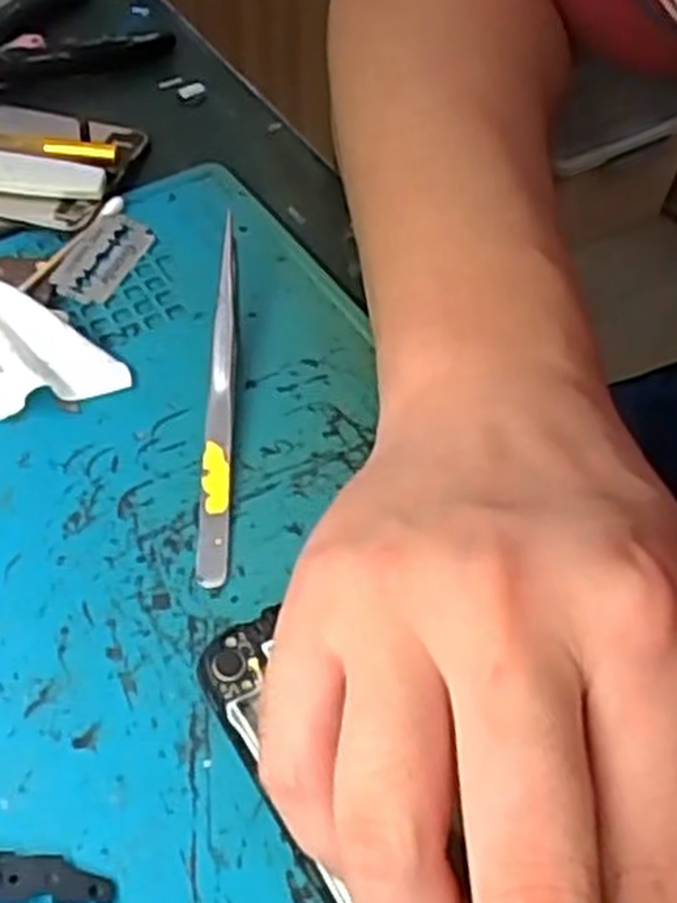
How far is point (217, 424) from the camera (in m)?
0.28
